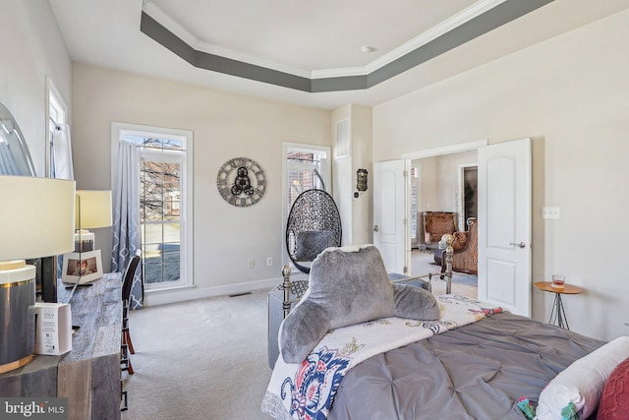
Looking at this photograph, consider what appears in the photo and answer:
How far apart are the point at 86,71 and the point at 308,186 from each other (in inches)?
133

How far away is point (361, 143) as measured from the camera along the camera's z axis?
5.34 meters

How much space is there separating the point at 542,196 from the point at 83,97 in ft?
17.1

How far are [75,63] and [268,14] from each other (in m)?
2.38

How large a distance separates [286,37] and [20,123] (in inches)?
106

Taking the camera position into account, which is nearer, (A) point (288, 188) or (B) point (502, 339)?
(B) point (502, 339)

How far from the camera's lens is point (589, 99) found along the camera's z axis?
297 cm

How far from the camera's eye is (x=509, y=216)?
3510 millimetres

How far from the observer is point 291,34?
12.0 feet

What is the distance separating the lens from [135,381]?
97.5 inches

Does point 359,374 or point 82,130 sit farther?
point 82,130

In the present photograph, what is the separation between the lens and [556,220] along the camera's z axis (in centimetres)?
321

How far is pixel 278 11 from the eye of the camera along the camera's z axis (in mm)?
3184

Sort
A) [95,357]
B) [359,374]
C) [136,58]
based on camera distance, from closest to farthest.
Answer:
[95,357] < [359,374] < [136,58]

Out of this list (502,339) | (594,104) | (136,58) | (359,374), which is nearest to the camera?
(359,374)

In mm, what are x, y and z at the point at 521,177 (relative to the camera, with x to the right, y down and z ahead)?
(2163, -339, 3387)

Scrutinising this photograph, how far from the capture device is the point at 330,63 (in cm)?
441

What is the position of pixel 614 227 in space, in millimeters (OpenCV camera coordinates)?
(2627, 155, 2834)

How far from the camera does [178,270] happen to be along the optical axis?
14.9 feet

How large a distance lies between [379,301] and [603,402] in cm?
106

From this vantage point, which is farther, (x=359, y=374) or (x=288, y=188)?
(x=288, y=188)

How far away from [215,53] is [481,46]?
9.88 feet

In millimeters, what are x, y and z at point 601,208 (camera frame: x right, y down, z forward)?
(2584, -18, 2912)
